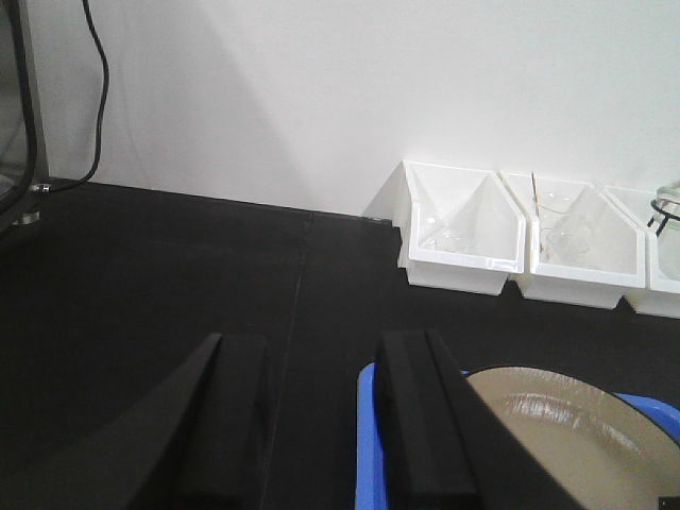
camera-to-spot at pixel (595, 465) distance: 16.5 in
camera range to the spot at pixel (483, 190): 33.0 in
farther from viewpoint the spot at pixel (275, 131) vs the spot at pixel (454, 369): the spot at pixel (275, 131)
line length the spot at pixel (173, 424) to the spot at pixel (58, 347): 21.8 in
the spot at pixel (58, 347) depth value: 22.0 in
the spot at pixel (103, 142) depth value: 33.9 in
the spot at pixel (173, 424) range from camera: 3.1 in
